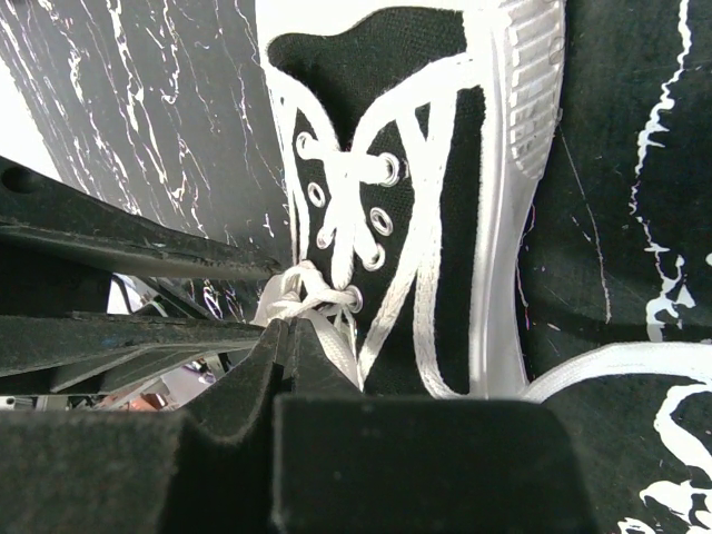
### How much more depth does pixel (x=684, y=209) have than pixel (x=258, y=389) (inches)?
approximately 1.7 inches

